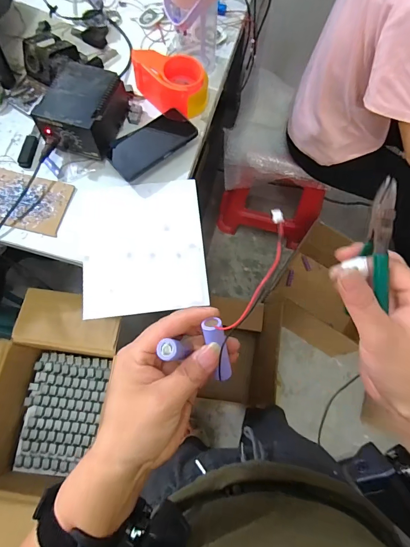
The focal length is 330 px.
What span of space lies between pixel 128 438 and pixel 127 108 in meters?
0.631

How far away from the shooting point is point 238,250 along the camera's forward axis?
151.1cm

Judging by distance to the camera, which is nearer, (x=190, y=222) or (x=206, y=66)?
(x=190, y=222)

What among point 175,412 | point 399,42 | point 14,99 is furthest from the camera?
point 14,99

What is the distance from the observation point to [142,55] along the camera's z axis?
61.6 cm

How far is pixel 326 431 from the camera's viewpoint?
4.262ft

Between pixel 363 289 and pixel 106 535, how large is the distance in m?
0.243

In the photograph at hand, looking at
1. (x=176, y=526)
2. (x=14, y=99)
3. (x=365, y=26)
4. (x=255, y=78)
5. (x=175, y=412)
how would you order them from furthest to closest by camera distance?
(x=255, y=78) → (x=14, y=99) → (x=365, y=26) → (x=176, y=526) → (x=175, y=412)

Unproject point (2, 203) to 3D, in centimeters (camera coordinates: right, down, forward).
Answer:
(-37.2, -12.8, 61.5)

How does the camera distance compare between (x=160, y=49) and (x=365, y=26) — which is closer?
(x=365, y=26)

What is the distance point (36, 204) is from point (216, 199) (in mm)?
947

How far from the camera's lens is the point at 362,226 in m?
1.278

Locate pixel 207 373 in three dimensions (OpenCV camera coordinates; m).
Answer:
(0.002, 0.068, 0.227)

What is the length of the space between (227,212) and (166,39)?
0.750m

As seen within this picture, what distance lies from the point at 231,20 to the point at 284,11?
0.734 m

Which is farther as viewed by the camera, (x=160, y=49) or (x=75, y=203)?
(x=160, y=49)

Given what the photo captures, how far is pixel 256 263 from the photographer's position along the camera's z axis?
147.3 cm

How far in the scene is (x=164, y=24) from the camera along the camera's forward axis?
74.4 centimetres

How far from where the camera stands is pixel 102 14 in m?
0.726

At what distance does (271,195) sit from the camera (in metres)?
1.713

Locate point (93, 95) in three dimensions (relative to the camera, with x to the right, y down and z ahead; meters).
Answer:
(-0.196, -0.313, 0.588)

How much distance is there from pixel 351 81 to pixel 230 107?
0.801 m

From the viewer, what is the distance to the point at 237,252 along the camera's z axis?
1507mm
